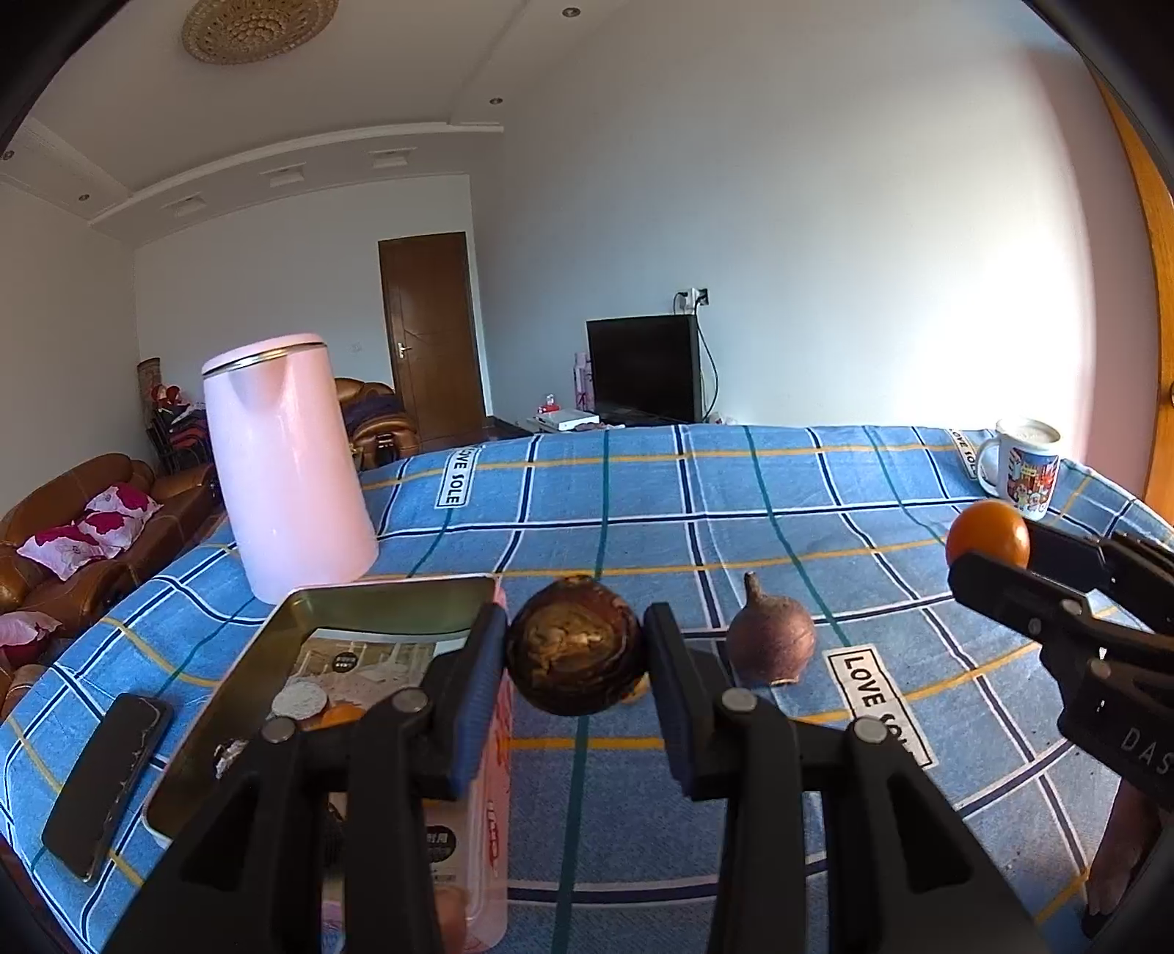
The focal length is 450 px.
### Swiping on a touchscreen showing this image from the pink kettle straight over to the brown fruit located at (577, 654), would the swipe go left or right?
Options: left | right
right

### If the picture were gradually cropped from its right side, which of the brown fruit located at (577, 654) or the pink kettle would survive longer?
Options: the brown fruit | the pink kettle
the pink kettle

